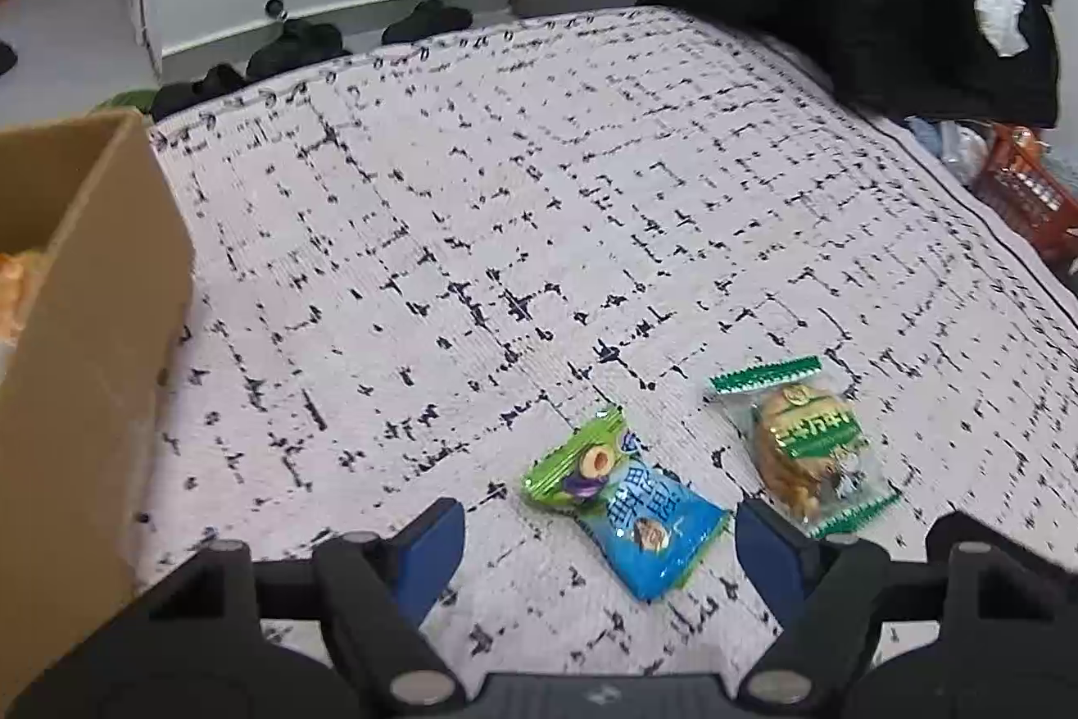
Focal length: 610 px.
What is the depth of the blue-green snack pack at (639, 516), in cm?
21.8
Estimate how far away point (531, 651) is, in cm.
18.0
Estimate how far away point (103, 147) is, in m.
0.149
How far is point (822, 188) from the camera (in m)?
0.381
